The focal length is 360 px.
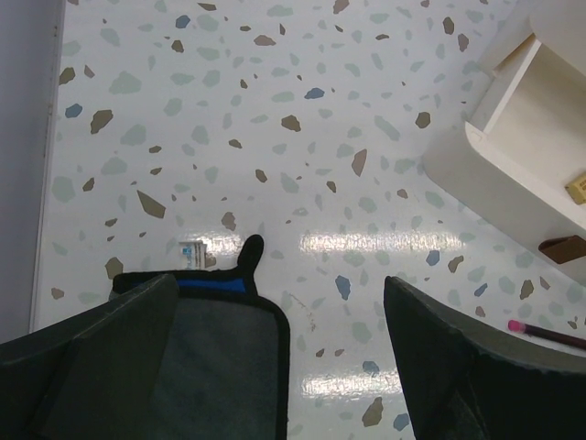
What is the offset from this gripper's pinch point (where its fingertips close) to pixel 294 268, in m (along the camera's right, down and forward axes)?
(0.004, 0.015, 0.167)

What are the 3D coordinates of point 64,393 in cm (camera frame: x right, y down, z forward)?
(-5.0, 3.7, 7.6)

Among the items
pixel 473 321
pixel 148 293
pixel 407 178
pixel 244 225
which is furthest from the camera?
pixel 407 178

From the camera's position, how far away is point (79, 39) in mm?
328

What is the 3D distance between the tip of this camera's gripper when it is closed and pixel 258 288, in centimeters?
16.6

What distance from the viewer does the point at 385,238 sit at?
0.328 m

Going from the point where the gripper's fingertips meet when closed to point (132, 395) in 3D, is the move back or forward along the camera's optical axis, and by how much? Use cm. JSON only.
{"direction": "back", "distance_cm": 4.2}

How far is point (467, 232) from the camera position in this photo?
0.337m

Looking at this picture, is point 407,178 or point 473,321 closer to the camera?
point 473,321

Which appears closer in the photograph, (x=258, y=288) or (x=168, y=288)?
(x=168, y=288)

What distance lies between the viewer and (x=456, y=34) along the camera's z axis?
0.370 meters

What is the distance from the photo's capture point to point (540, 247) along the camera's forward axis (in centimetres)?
31.1

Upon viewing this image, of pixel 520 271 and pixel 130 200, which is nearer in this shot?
pixel 130 200

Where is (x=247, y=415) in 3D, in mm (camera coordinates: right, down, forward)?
(-42, 156, 287)

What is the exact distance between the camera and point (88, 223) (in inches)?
11.96

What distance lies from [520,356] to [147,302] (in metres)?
0.105

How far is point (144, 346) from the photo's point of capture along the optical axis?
4.51 inches

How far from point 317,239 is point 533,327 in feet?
0.697

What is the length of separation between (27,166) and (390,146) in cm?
32.8

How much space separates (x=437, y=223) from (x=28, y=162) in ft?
1.219

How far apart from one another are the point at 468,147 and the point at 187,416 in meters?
0.305

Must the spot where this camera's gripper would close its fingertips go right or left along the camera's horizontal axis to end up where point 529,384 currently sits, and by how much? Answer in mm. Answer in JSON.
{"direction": "right", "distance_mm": 45}

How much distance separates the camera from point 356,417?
301 millimetres

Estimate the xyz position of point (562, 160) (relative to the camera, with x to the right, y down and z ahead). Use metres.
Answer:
(0.263, -0.062, 0.352)

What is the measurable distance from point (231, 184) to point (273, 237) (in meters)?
0.061

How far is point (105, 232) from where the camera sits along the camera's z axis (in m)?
0.304

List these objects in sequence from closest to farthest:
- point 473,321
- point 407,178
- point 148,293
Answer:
point 473,321
point 148,293
point 407,178
